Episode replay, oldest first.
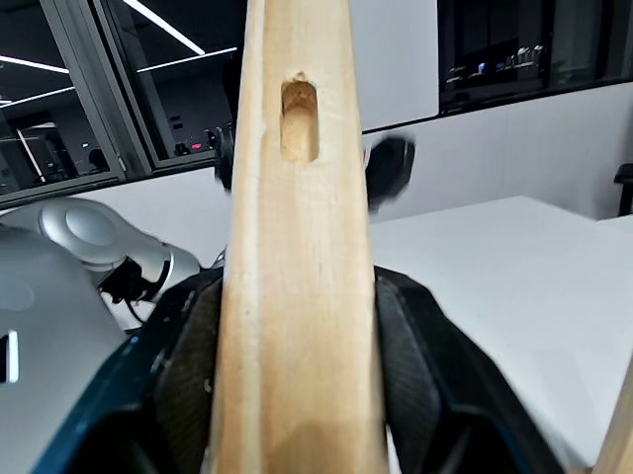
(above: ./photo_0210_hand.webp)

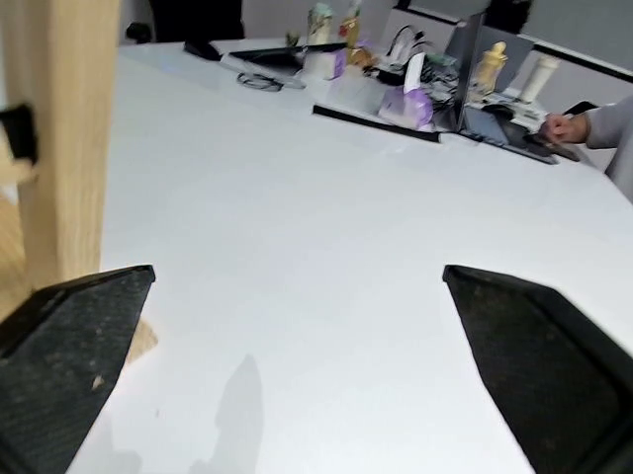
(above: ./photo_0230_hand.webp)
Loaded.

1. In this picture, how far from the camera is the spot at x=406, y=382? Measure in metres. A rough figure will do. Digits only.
0.21
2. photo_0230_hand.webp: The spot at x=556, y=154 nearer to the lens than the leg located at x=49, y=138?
Nope.
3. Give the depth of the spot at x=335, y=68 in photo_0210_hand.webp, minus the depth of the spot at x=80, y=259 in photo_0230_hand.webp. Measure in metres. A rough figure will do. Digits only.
-0.03
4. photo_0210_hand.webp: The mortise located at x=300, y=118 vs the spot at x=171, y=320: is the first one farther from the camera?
Yep.
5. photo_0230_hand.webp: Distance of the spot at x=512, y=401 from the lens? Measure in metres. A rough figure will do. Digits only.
0.07
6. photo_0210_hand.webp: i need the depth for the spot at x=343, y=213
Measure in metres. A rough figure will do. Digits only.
0.08
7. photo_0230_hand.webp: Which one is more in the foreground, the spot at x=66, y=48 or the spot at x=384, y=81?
spot at x=66, y=48
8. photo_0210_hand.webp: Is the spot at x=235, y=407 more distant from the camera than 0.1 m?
Nope.
